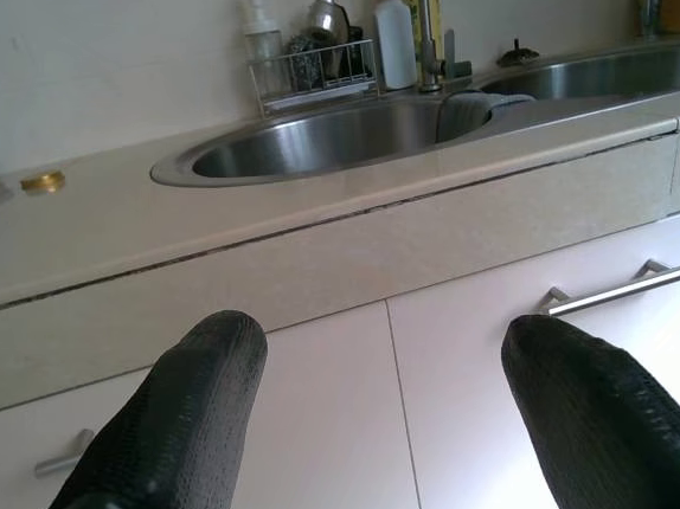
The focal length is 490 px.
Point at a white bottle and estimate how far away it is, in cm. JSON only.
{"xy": [405, 68], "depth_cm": 82.0}
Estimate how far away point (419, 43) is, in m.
0.792
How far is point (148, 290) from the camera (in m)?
0.319
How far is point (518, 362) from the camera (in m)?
0.097
